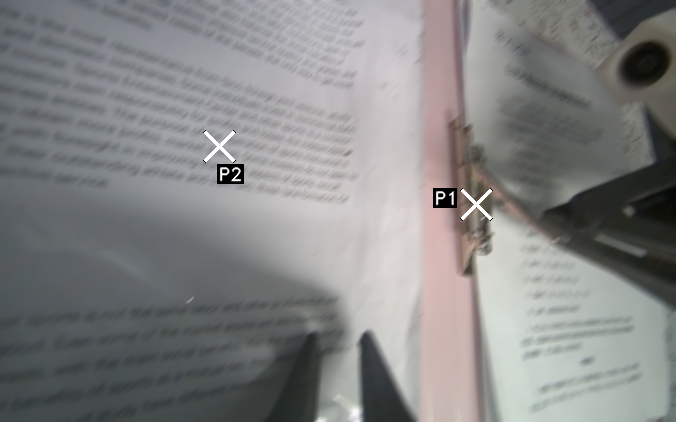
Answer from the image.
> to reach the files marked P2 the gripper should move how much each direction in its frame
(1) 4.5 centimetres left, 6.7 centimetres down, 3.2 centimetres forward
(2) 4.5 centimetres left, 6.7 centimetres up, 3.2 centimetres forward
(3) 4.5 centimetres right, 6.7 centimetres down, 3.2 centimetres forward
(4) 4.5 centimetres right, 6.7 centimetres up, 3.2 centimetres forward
2
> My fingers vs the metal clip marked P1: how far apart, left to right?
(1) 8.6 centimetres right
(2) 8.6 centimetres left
1
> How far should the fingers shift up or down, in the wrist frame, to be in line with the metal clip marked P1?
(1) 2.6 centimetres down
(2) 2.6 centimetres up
2
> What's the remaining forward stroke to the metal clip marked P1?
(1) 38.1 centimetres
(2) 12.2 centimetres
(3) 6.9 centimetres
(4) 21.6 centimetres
3
